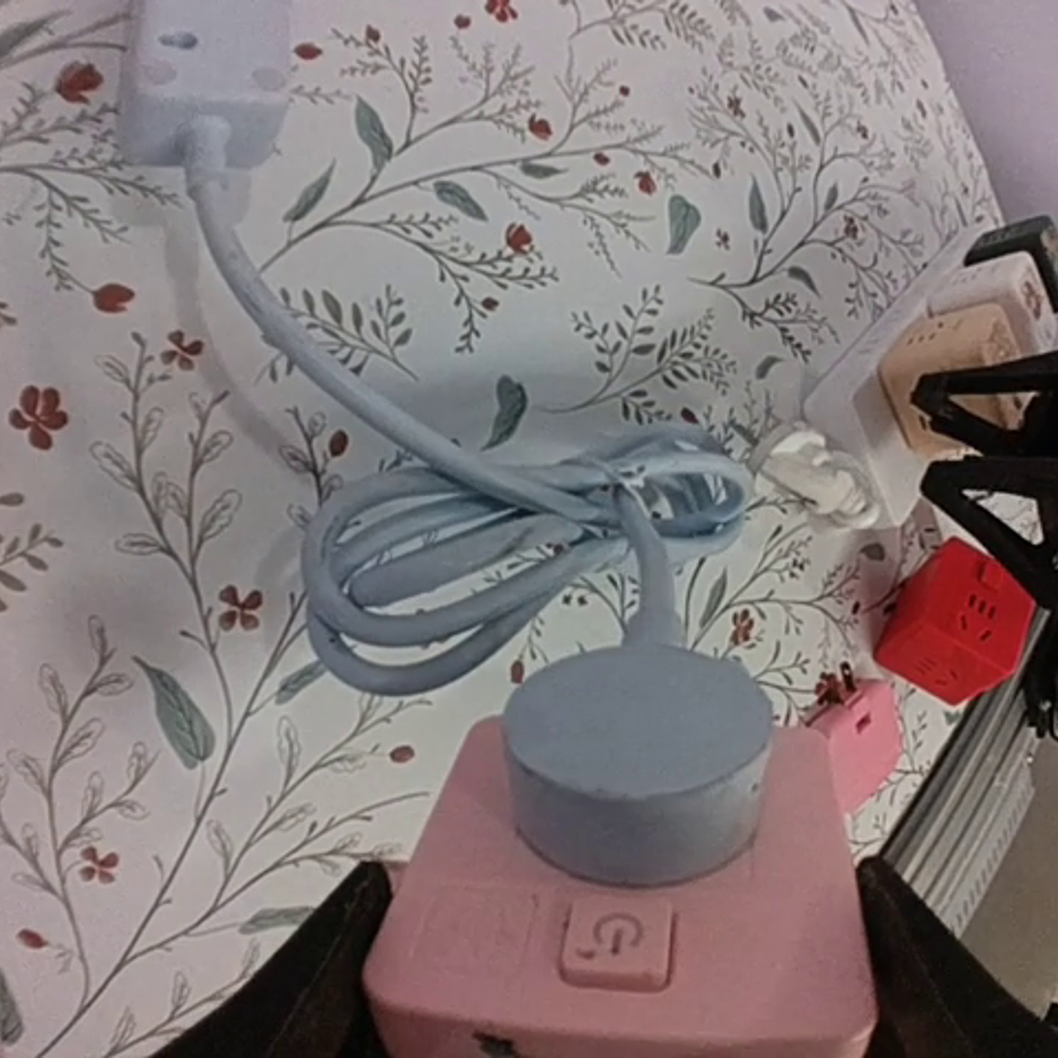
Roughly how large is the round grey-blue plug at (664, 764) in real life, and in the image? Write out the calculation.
Physical span ≈ 3.2 cm
Endpoints: (508, 764), (765, 764)
Apparent span = 765 - 508 = 257 px
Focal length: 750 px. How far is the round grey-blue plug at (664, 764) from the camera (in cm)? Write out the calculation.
Depth = focal length × physical span / apparent span = 750 × 3.2 / 257 = 9.3 cm
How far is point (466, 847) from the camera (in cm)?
8.9
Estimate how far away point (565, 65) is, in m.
0.281
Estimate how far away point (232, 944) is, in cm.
18.1
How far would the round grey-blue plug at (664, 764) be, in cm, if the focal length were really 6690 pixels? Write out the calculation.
Depth = focal length × physical span / apparent span = 6690 × 3.2 / 257 = 83.3 cm
